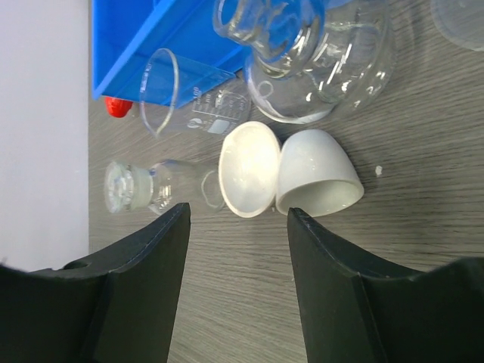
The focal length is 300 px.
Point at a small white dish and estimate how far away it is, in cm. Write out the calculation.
Location: (251, 147)
Edge pixels: (242, 216), (254, 121)
Size in the image = √((254 - 242)² + (216 - 121)²) = 96 px
Physical size ≈ 6.5 cm
Depth = focal length × physical size / size in the image = 300 × 6.5 / 96 = 20.3 cm
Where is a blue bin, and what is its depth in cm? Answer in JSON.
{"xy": [130, 28], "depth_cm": 29.6}
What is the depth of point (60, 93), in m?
0.625
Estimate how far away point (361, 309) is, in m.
0.060
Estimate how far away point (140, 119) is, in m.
0.403
